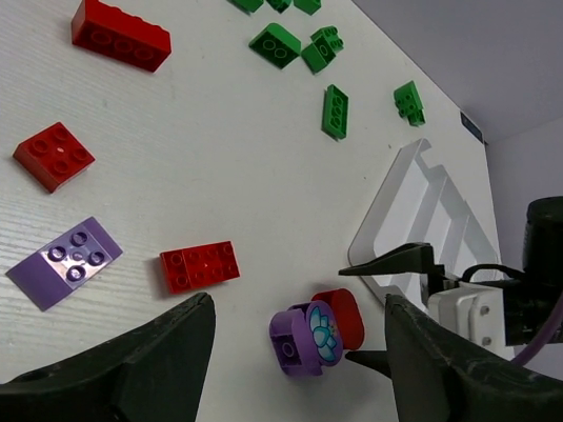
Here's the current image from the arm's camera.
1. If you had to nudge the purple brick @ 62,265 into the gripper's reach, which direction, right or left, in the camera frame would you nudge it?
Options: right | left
right
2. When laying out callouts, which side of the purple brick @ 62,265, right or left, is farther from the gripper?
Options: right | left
left
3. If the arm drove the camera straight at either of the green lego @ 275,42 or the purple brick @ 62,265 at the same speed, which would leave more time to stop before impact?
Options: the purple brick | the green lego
the green lego
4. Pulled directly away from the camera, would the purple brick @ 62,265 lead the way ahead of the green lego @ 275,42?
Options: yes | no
no
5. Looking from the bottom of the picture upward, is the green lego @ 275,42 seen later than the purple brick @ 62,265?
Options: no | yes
yes
